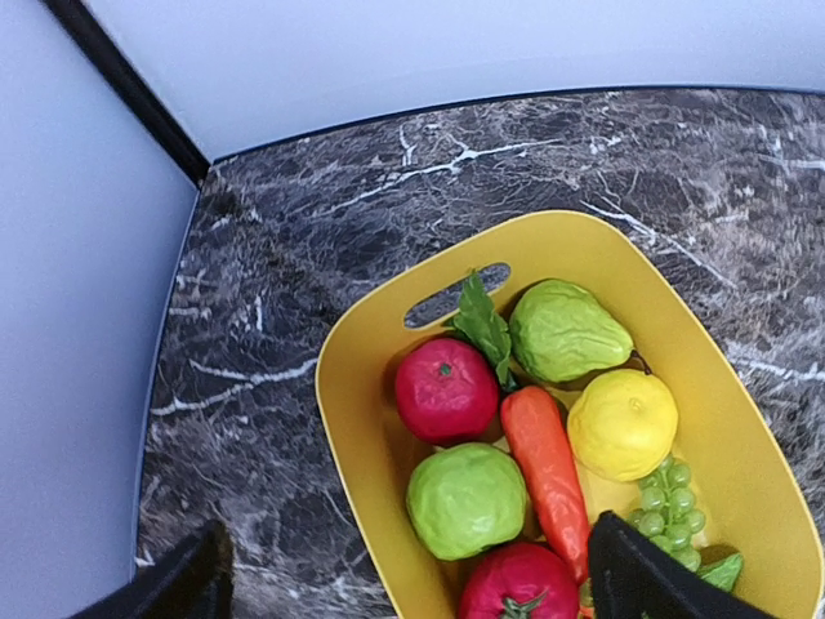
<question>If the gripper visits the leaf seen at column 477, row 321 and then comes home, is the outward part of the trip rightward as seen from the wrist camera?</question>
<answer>yes</answer>
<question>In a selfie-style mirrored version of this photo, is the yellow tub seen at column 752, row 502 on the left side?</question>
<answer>yes</answer>
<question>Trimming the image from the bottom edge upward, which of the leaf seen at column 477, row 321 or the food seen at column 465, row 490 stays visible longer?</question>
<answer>the leaf</answer>
